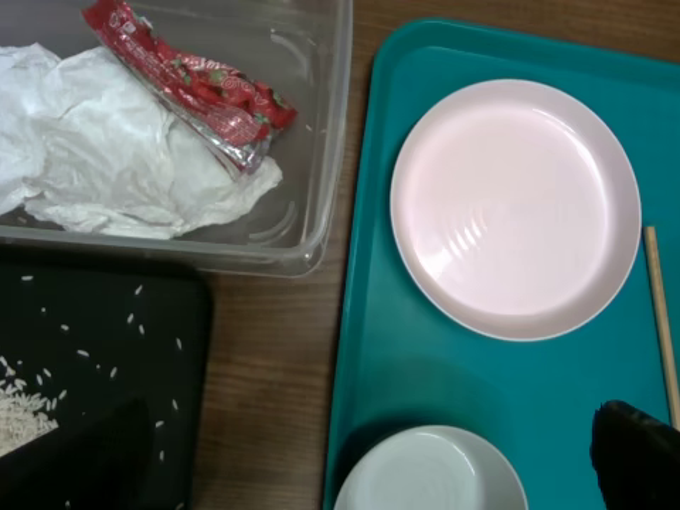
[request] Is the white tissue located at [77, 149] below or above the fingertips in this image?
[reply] above
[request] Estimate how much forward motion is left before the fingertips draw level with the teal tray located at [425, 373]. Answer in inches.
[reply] about 7.3 inches
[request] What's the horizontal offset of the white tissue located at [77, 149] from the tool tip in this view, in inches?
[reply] 7.2 inches left
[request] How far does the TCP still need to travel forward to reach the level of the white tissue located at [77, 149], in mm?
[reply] about 209 millimeters
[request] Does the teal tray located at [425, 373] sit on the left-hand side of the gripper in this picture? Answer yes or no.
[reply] no
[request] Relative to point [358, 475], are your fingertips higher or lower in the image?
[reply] higher
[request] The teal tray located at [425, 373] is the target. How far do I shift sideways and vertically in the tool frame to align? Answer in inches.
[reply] 1.4 inches right and 5.7 inches down
